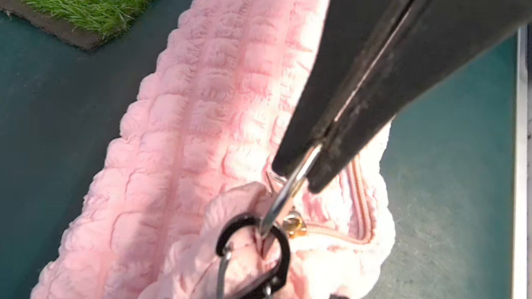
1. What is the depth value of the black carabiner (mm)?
100
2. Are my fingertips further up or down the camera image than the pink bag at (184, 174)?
down
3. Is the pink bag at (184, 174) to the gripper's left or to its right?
left
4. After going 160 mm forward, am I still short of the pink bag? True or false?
false
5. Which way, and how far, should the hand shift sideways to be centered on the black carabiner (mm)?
2 right
